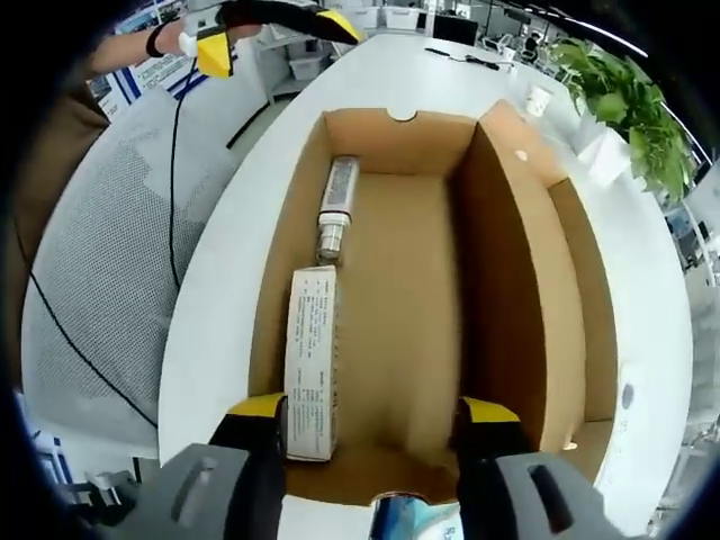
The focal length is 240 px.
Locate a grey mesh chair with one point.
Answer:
(101,248)

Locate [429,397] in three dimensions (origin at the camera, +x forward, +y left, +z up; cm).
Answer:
(17.3, -4.6, -8.6)

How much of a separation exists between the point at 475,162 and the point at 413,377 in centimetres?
20.3

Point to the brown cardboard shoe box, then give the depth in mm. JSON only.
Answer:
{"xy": [394, 152], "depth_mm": 219}

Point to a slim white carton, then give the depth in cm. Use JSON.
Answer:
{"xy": [309, 360], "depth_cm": 12.6}

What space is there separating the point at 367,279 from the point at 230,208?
0.654ft

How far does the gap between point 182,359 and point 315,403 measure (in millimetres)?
180

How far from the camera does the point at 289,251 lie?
15.1 cm

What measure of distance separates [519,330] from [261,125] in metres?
2.254

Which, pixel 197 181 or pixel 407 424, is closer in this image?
pixel 407 424

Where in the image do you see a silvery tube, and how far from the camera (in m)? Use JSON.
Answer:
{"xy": [335, 208], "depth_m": 0.202}

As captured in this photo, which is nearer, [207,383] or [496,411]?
[496,411]

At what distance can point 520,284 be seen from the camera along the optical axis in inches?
5.14

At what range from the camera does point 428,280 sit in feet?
0.676

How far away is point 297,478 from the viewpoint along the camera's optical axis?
9.3 cm

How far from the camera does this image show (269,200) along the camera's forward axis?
0.807 feet

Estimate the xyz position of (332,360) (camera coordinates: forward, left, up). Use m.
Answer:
(0.132, 0.023, -0.041)

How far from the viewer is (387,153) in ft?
0.723

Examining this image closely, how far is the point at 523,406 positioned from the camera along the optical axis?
106mm

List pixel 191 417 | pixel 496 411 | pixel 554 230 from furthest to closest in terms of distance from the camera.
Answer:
pixel 554 230 → pixel 191 417 → pixel 496 411

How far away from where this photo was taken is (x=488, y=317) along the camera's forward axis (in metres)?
0.166
